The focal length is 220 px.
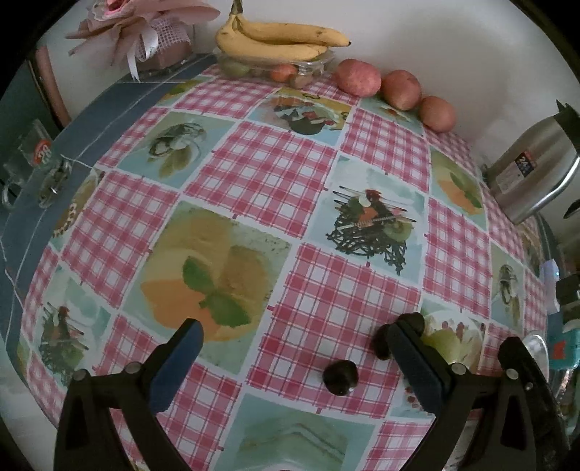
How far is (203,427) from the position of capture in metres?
0.121

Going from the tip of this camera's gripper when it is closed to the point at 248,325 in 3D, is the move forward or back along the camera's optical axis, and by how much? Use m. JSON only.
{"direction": "forward", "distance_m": 0.027}

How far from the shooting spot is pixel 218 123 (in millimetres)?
227

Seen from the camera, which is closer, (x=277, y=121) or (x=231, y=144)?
(x=231, y=144)

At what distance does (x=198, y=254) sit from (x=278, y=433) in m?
0.157

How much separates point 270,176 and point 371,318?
16.0cm

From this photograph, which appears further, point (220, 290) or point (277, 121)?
point (277, 121)

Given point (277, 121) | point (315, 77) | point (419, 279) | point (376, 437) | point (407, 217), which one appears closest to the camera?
point (376, 437)

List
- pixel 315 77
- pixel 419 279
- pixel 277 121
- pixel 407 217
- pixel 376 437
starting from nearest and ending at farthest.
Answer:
pixel 376 437 → pixel 419 279 → pixel 407 217 → pixel 277 121 → pixel 315 77

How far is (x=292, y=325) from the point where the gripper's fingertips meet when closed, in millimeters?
36

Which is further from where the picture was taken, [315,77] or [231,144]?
[315,77]

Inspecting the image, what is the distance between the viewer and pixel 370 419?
0.457 ft

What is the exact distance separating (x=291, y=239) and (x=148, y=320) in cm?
13.8

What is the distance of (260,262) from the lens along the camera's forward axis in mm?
176

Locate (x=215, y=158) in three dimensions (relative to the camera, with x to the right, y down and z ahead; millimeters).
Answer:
(-82, -101, 207)

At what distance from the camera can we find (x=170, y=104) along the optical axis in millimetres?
237

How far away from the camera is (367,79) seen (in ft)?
0.839

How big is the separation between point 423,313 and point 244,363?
161 mm

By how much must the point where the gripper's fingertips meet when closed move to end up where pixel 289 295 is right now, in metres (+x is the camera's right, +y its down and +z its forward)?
(-0.003, -0.004, 0.039)

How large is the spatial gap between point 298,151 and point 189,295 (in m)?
0.179

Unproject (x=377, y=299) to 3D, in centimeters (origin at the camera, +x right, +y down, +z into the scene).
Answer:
(7.1, 3.8, 17.7)

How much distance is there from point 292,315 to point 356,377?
0.220ft

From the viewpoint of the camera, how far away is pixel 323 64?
10.18 inches

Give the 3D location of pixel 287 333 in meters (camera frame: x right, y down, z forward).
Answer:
(-0.005, 0.058, 0.159)

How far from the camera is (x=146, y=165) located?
0.640 feet

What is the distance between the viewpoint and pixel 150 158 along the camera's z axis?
19.9 centimetres

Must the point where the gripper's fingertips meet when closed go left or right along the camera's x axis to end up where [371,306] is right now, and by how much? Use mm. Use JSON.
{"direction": "right", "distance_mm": 65}
